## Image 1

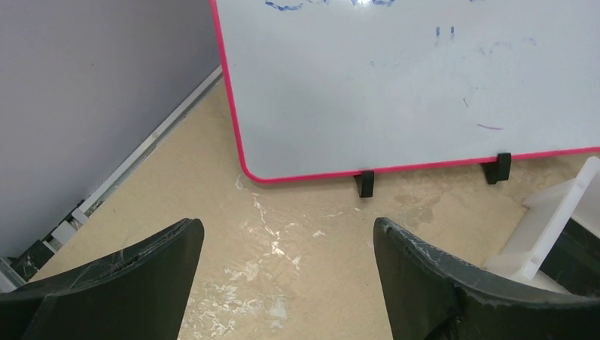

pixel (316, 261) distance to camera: 13.7 inches.
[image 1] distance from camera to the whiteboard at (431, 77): 12.2 inches.
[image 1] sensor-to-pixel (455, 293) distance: 2.8 inches.
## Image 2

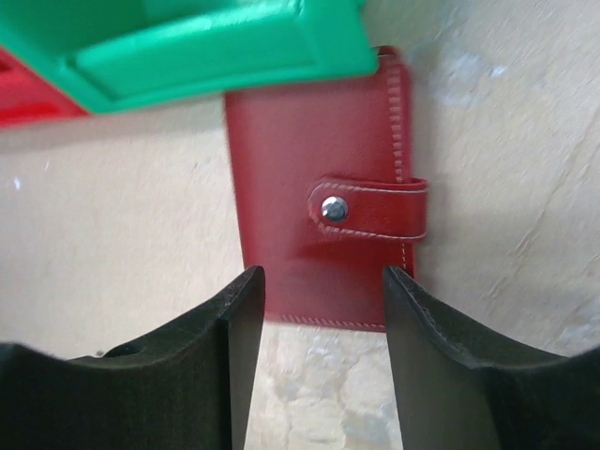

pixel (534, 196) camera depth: 5.2 inches.
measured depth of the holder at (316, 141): 6.0 inches.
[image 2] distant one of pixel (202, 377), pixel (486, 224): Pixel (486, 224).
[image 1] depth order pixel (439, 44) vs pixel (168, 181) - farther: Pixel (168, 181).
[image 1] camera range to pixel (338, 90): 12.4 inches.
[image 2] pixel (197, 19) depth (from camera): 4.9 inches.
